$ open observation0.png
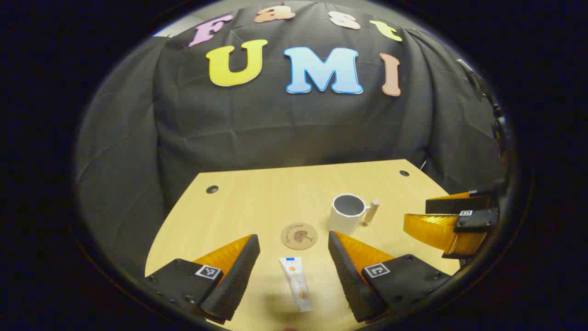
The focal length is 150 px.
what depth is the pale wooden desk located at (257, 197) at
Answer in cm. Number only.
49.4
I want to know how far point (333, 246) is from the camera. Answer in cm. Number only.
11.4
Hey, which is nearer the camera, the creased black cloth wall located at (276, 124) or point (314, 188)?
point (314, 188)
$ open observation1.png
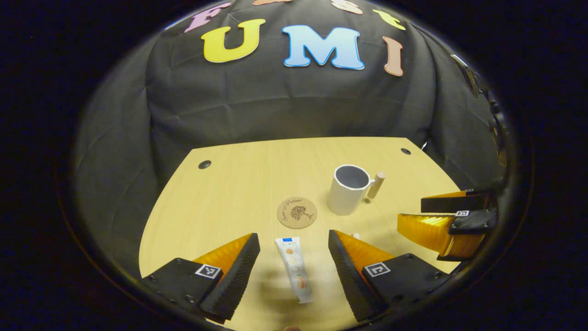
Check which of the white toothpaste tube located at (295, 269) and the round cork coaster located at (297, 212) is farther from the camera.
round cork coaster
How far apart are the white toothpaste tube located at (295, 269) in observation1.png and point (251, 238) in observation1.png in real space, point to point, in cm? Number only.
18.2
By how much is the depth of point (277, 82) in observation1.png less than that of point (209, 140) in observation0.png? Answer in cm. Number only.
11.8
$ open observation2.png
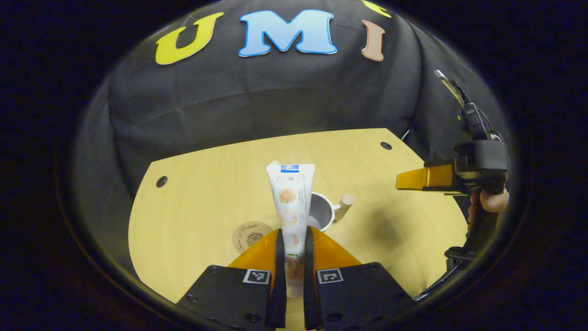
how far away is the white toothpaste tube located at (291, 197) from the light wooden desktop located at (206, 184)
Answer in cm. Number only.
38.4
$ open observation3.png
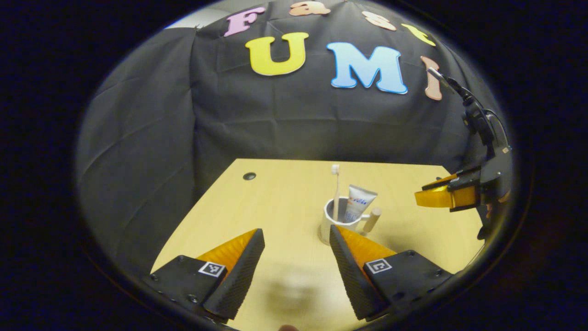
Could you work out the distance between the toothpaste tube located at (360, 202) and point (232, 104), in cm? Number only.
84.4
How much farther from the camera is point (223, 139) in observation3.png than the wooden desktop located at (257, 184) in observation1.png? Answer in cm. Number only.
40.9
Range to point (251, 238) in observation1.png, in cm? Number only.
12.4
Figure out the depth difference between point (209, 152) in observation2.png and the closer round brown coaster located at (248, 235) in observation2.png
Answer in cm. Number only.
22.8
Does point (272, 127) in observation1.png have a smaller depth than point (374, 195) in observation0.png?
no
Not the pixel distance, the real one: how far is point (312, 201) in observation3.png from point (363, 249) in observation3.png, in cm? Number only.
36.8
